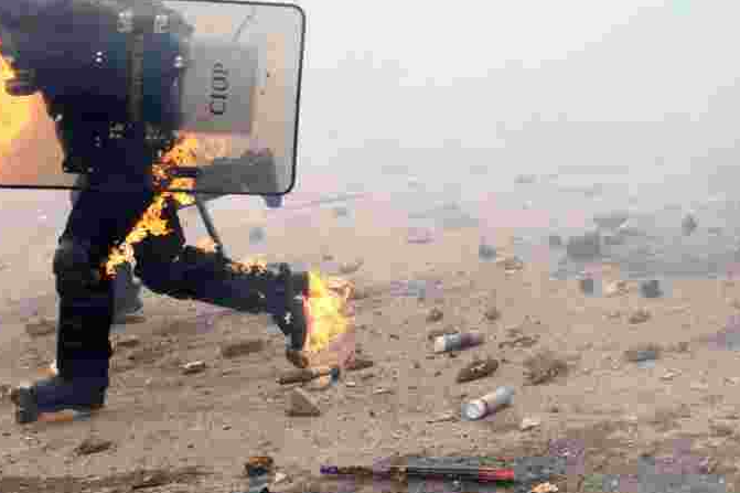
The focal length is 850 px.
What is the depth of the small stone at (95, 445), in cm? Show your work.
Edges: (74, 450), (112, 443)
Actual size: about 14.0 cm
Apparent size = sqrt((112 - 74)^2 + (450 - 443)^2) = 39 px
Distance from the camera = focal length * actual size / apparent size = 850 * 14.0 / 39 = 305.1 cm
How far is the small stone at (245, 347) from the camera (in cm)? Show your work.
Edges: (221, 352), (264, 344)
Actual size: about 21.5 cm
Apparent size = sqrt((264 - 221)^2 + (352 - 344)^2) = 44 px
Distance from the camera = focal length * actual size / apparent size = 850 * 21.5 / 44 = 415.3 cm
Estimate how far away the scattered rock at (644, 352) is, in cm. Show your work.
Edges: (624, 356), (661, 350)
Actual size: about 15.4 cm
Apparent size = sqrt((661 - 624)^2 + (356 - 350)^2) = 37 px
Distance from the camera = focal length * actual size / apparent size = 850 * 15.4 / 37 = 353.8 cm
